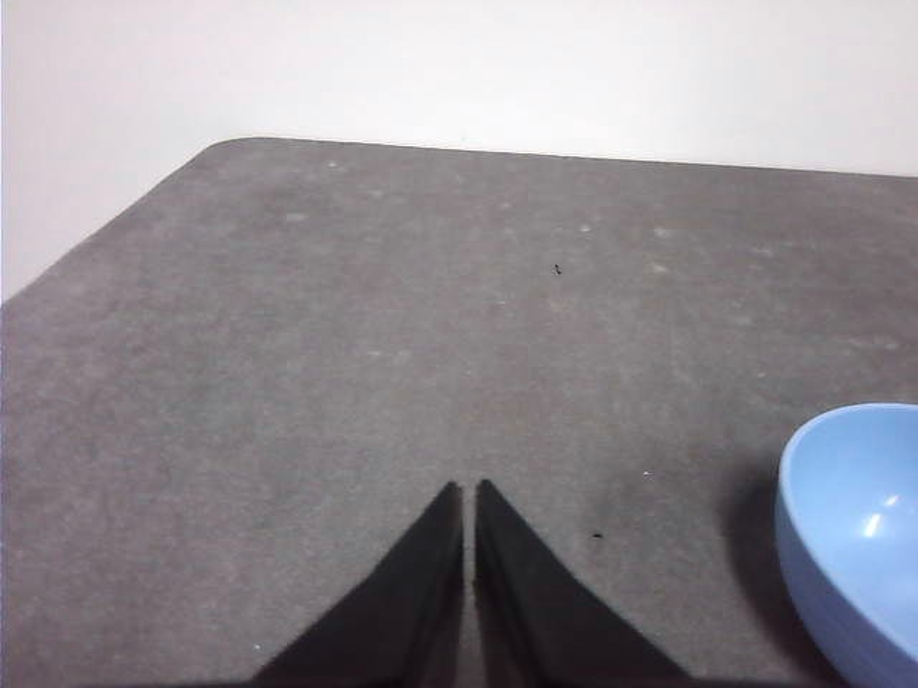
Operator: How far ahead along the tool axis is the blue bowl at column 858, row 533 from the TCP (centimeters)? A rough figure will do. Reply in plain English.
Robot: The fingertips would draw level with the blue bowl at column 858, row 533 after a forward move of 12 centimetres.
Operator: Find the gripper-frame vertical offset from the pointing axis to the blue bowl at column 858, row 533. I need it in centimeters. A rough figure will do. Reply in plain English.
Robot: In the eye-in-hand camera, the up/down gap between the gripper's aim and the blue bowl at column 858, row 533 is 9 centimetres down.
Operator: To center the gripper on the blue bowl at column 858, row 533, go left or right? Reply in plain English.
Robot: To bring the tool in line with the blue bowl at column 858, row 533, nudge it right.
